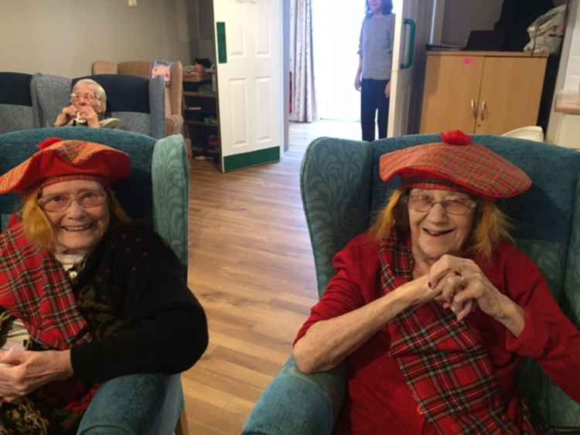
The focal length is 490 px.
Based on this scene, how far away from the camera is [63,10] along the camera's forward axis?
4363 mm

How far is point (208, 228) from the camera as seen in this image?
10.6 ft

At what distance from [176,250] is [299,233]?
197cm

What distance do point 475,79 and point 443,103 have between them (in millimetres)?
249

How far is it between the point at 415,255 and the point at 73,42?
4.44 m

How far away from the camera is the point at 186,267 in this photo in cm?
125

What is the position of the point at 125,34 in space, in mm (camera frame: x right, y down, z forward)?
(-1687, -1882, 4996)

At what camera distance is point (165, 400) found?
103 cm

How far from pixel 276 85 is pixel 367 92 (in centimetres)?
93

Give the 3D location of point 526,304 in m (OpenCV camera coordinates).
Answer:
(0.50, 0.19, 1.03)

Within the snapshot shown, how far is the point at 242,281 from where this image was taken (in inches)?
100

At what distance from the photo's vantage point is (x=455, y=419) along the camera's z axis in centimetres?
99

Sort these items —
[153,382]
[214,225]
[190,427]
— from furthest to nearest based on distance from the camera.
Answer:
[214,225], [190,427], [153,382]

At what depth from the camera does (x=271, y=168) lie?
184 inches

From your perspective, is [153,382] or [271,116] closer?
[153,382]

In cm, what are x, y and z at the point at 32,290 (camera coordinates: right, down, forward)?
(-60, 17, 113)

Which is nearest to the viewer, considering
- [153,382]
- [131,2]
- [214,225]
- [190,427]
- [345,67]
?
[153,382]

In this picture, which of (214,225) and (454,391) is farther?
(214,225)

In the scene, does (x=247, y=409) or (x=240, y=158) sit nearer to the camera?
(x=247, y=409)

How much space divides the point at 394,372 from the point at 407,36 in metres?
2.55

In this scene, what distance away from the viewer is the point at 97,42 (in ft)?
15.5

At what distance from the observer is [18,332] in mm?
1165

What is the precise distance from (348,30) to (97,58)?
3362 mm
